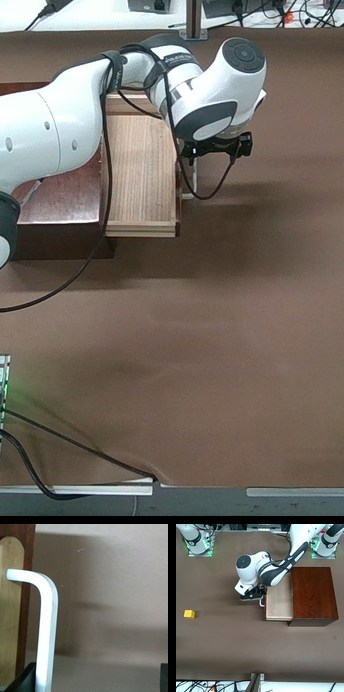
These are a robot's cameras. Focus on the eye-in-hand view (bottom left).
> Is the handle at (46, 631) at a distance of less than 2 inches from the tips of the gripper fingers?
No
